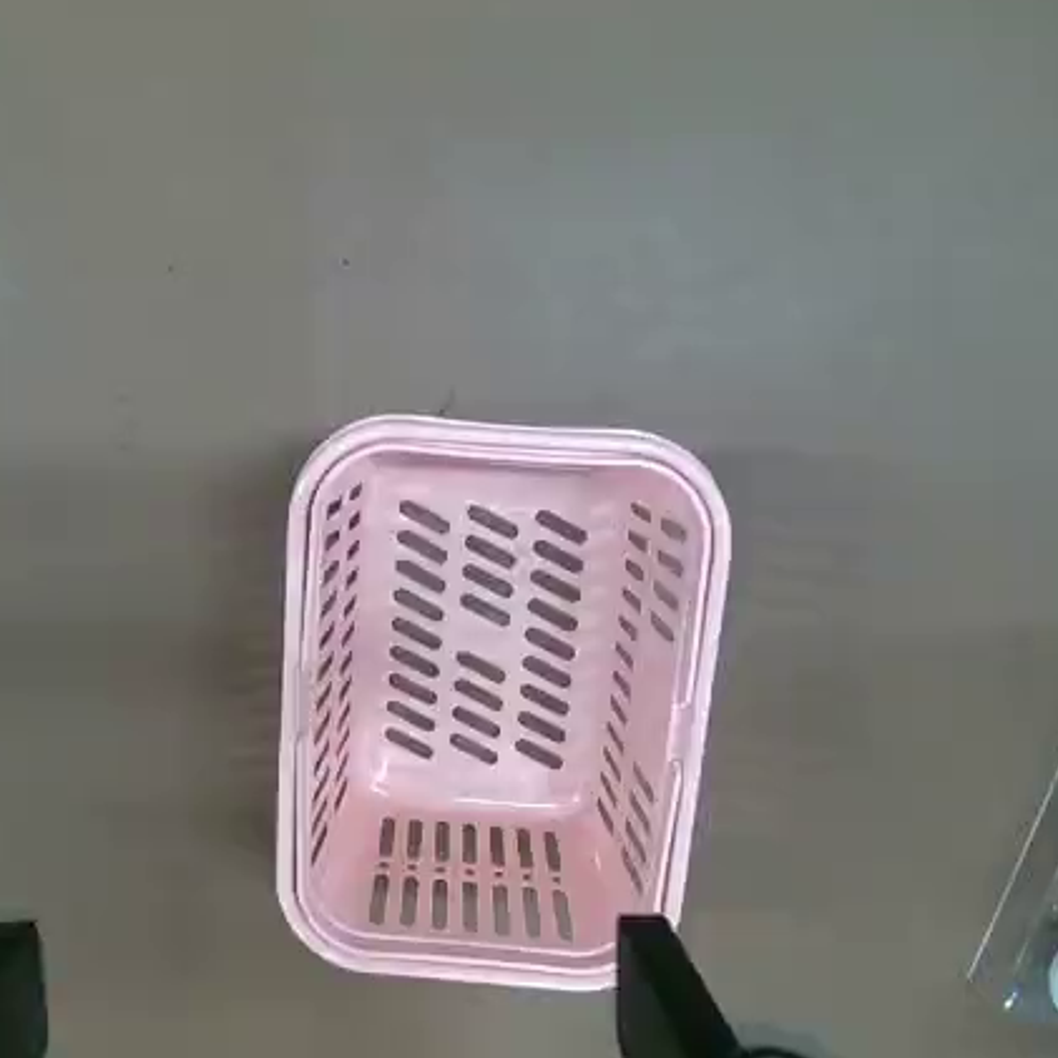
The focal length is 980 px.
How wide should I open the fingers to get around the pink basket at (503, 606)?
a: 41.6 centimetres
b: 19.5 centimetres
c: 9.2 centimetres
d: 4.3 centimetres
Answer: b
